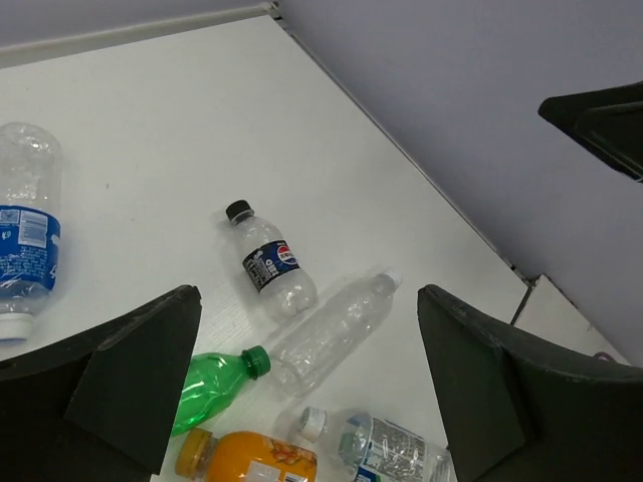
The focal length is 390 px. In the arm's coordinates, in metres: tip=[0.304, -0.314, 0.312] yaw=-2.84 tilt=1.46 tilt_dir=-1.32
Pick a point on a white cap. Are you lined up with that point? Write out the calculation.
White cap: pixel (14, 323)
Going straight down, the gripper lands at: (200, 405)
Error right in the picture ≈ -0.158 m
Error up in the picture ≈ 0.051 m
Picture right, in the arm's axes = (cos(yaw), sin(yaw)) = (cos(-2.84), sin(-2.84)) = (-0.955, -0.297)
Picture up, in the arm's axes = (-sin(yaw), cos(yaw)) = (0.297, -0.955)
Move = error right * picture right + error up * picture up = -0.158 * (-0.955, -0.297) + 0.051 * (0.297, -0.955) = (0.166, -0.002) m
Target = tip + move = (0.304, -0.314) + (0.166, -0.002) = (0.470, -0.316) m
Distance to move = sqrt(0.166^2 + (-0.002)^2) = 0.166 m
Lined up (within 0.02 m)? 0.166 >= 0.02, so no
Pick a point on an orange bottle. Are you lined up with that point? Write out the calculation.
Orange bottle: pixel (235, 457)
Going straight down, the gripper lands at: (200, 405)
Error right in the picture ≈ 0.034 m
Error up in the picture ≈ -0.041 m
Picture right, in the arm's axes = (cos(yaw), sin(yaw)) = (cos(-2.84), sin(-2.84)) = (-0.955, -0.297)
Picture up, in the arm's axes = (-sin(yaw), cos(yaw)) = (0.297, -0.955)
Move = error right * picture right + error up * picture up = 0.034 * (-0.955, -0.297) + (-0.041) * (0.297, -0.955) = (-0.045, 0.029) m
Target = tip + move = (0.304, -0.314) + (-0.045, 0.029) = (0.259, -0.285) m
Distance to move = sqrt((-0.045)^2 + 0.029^2) = 0.054 m
Lined up (within 0.02 m)? 0.054 >= 0.02, so no
